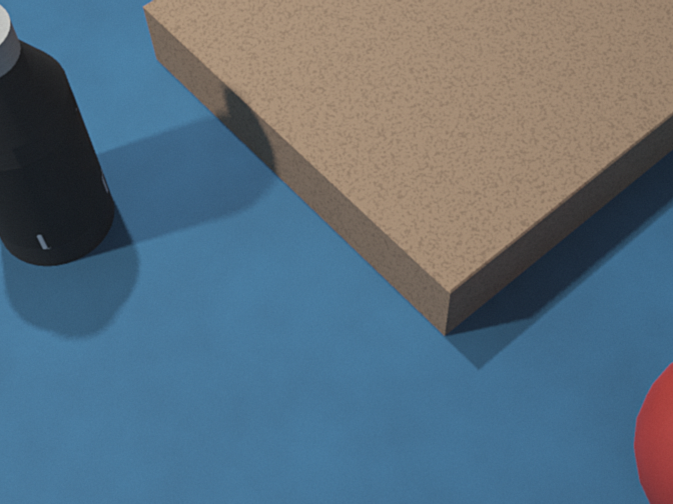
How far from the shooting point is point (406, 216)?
16.83 inches

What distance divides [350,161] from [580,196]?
0.098 m

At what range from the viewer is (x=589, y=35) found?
476 millimetres

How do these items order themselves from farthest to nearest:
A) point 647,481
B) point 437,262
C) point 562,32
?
point 562,32 → point 437,262 → point 647,481

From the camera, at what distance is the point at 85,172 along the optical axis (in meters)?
0.435

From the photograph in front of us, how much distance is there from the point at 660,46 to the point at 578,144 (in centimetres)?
6.9

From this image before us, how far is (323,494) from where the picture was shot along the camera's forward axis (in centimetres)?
40.7

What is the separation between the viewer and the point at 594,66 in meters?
0.466

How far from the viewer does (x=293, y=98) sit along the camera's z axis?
1.515 ft

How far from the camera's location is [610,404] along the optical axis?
42.3 centimetres

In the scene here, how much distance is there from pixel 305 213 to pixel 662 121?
0.526ft

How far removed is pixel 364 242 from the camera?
1.475 ft

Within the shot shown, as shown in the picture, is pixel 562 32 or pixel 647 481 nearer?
pixel 647 481

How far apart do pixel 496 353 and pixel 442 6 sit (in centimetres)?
16.6

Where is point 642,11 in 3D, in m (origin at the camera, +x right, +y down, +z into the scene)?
(0.140, -0.111, 0.482)

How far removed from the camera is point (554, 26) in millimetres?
479

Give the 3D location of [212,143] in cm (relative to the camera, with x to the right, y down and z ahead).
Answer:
(-5.9, -5.2, 49.8)

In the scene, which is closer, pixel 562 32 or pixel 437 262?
pixel 437 262

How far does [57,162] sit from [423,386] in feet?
0.568

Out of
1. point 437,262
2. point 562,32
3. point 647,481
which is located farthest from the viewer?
point 562,32

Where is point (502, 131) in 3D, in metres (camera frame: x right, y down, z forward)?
(0.071, -0.052, 0.449)

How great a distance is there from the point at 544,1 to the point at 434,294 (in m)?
0.159
